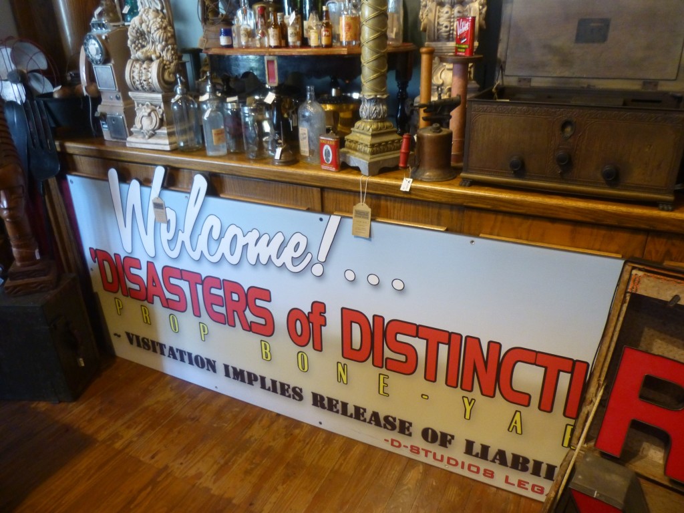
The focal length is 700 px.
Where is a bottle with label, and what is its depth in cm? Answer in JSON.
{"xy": [310, 127], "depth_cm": 187.7}
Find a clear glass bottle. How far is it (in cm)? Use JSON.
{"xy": [186, 118], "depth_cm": 205.3}
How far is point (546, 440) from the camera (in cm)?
177.8
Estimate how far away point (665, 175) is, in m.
1.434
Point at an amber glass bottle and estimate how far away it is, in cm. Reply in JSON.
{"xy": [326, 29], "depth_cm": 180.7}
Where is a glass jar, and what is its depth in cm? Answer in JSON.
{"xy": [214, 130], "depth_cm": 197.6}
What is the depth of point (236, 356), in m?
2.192
